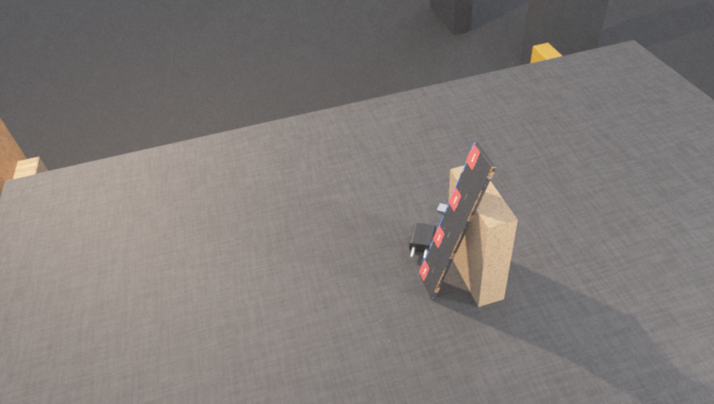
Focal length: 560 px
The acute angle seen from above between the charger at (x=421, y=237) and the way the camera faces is 19°.
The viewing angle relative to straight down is 46°.
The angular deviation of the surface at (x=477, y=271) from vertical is 0°.
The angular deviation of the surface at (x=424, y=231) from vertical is 90°.
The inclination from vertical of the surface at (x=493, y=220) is 90°.
